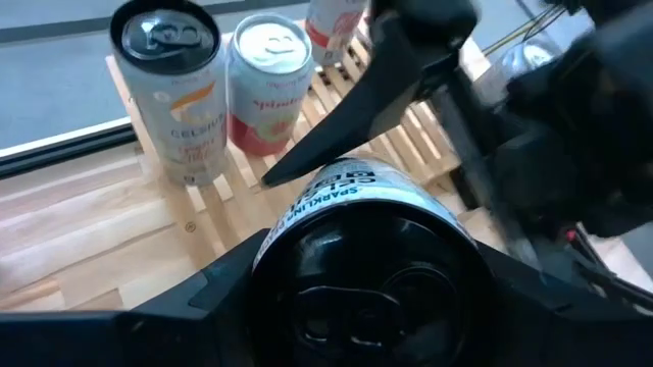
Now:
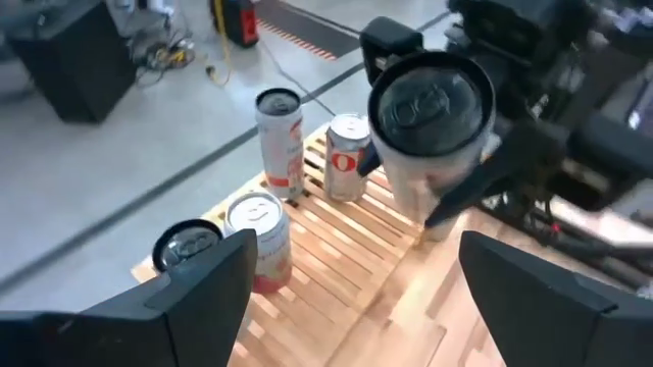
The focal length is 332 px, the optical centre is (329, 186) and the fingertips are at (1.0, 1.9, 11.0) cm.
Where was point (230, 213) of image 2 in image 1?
[242, 30]
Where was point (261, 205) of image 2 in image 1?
[287, 39]
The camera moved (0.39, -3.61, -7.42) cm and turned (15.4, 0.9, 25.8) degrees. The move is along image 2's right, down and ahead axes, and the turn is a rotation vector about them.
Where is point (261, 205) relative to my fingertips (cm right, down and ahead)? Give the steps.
Same point in image 1: (287, 39)
Lens distortion: small
With the camera's turn undone = (287, 39) rotated by (-15.4, -0.9, -25.8) degrees = (248, 165)
Parallax in y = 165 - 205 = -40 px
Pixels from centre = 165 - 186 = -21 px
Depth = (focal length * move down - pixels from centre * move ahead) / parallax = (332 * (-3.61) - (-21) * (-7.42)) / (-40) = (-1198.52 - 155.82) / (-40) = -1354.34 / (-40) = 33.9 cm
Right of the camera = (x - centre x) * depth / focal length = (261 - 329) * 33.9 / 332 = -6.9 cm
Down from the camera = (y - centre y) * depth / focal length = (205 - 186) * 33.9 / 332 = 1.9 cm
Offset = (right, down, depth) - fingertips = (-6.9, 1.9, 33.9) - (1.0, 1.9, 11.0) = (-7.9, 0.0, 22.9) cm
Would the fingertips close on that exact spot? no
